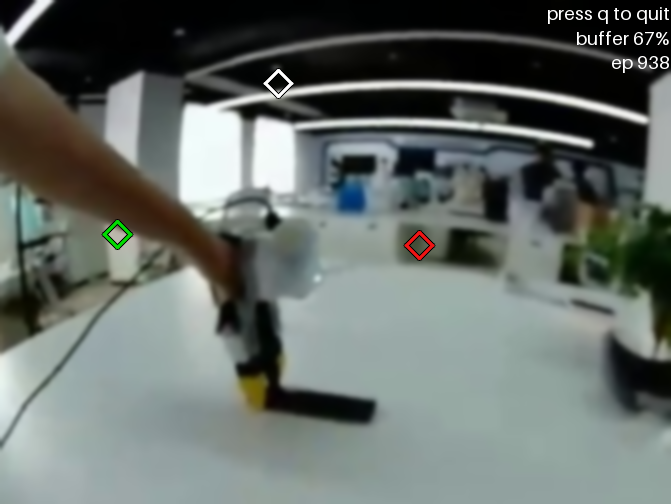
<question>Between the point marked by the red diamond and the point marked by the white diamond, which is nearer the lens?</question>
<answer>The point marked by the red diamond is closer.</answer>
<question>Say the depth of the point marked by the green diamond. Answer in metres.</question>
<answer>Maybe 4.17m.</answer>
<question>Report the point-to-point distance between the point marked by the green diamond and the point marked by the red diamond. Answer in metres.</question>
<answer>Close to 3.47m.</answer>
